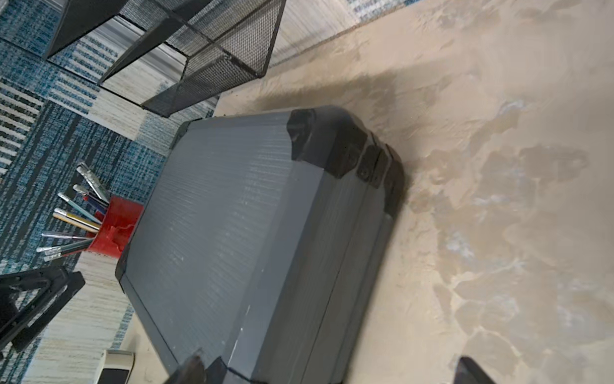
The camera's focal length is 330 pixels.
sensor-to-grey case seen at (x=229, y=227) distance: 275 millimeters
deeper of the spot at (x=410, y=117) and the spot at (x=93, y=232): the spot at (x=93, y=232)
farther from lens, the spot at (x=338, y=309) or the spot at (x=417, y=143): the spot at (x=417, y=143)
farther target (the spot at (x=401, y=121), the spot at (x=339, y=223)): the spot at (x=401, y=121)
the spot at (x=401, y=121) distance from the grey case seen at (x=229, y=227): 179 millimeters
